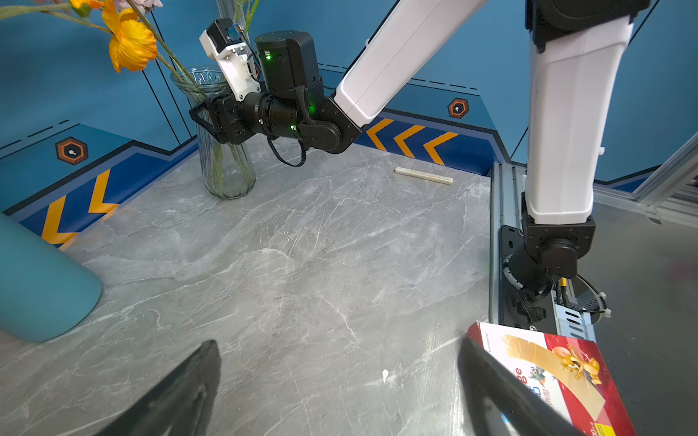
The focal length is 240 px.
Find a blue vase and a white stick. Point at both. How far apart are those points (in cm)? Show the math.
Blue vase: pixel (49, 288), depth ≈ 31.0 cm
White stick: pixel (447, 180), depth ≈ 56.0 cm
Offset in the image plane ≈ 63.5 cm
Depth offset = 56.0 - 31.0 = 25.0 cm
Straight-line distance = √(offset in the image plane² + depth offset²) = √(63.5² + 25.0²) = 68.2 cm
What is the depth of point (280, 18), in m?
0.616
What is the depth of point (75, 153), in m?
0.452
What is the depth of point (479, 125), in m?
0.581
